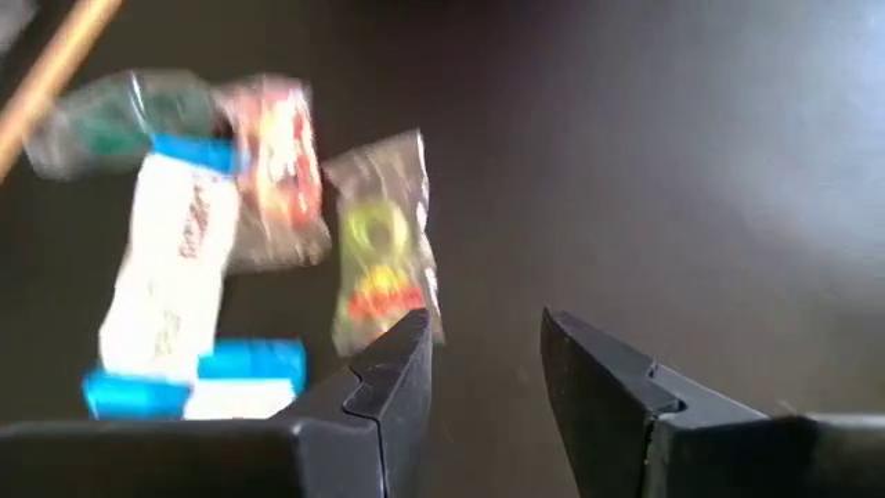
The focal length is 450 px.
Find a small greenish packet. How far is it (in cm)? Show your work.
Pixel: (376, 249)
Endpoints: (339, 247), (427, 239)
Size in pixels = √((427 − 339)² + (247 − 239)²) = 88 px
Actual size ≈ 3.2 cm
Distance from the camera = focal length × actual size ÷ size in pixels = 450 × 3.2 ÷ 88 = 16.4 cm
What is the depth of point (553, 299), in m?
0.157
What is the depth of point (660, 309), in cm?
15.6
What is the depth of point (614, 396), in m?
0.068
